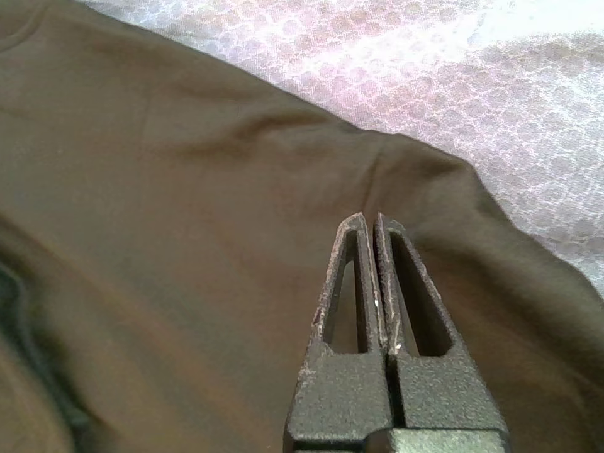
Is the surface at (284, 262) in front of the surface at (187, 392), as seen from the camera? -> Yes
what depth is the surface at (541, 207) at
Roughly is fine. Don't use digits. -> Fourteen centimetres
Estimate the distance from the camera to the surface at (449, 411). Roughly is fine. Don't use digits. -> Seven centimetres
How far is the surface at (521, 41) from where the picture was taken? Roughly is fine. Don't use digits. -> Thirteen centimetres
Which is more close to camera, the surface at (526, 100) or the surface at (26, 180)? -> The surface at (526, 100)
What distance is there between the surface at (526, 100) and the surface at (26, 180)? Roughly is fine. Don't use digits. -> Twenty-three centimetres
